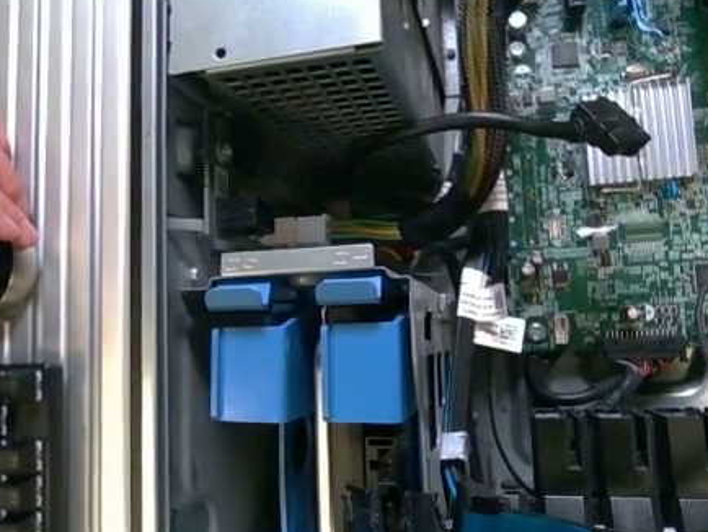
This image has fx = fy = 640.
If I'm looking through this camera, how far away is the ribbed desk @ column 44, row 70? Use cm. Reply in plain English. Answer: Roughly 40.2 cm from the viewpoint.
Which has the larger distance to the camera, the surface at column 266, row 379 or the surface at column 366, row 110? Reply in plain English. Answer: Looks like the surface at column 366, row 110.
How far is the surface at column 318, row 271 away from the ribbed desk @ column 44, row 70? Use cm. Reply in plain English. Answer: That's roughly 32.0 cm.
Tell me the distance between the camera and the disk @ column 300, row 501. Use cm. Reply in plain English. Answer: About 19.7 cm from the camera.
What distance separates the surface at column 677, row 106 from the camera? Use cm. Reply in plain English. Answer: About 27.9 cm.
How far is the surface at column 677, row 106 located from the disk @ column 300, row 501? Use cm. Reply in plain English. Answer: roughly 22.6 cm
